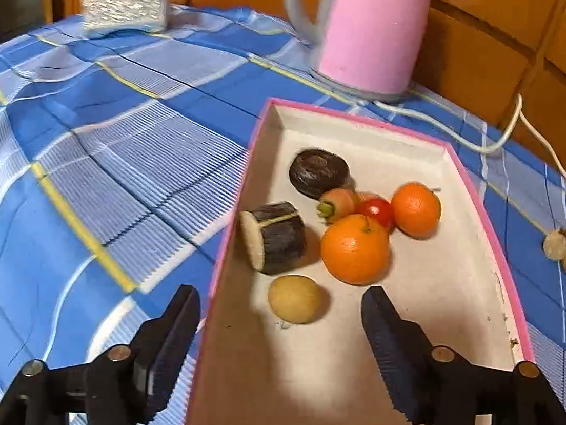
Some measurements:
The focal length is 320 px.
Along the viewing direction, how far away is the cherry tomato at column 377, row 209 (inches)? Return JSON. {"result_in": 8.2}
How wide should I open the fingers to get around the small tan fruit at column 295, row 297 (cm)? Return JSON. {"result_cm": 2.9}
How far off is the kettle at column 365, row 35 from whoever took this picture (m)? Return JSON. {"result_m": 0.327}
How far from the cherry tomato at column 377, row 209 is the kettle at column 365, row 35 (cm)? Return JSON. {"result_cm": 24.1}
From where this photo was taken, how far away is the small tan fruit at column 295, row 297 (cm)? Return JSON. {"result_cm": 15.1}
